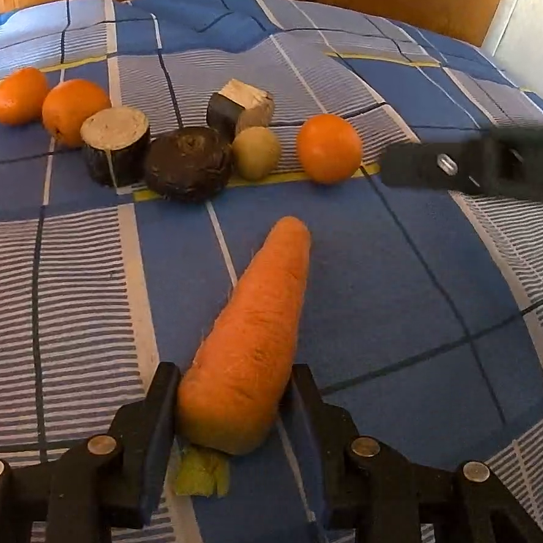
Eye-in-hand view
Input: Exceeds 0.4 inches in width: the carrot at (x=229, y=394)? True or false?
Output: True.
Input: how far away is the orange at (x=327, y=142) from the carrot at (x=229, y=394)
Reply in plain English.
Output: Straight line: 5.0 inches.
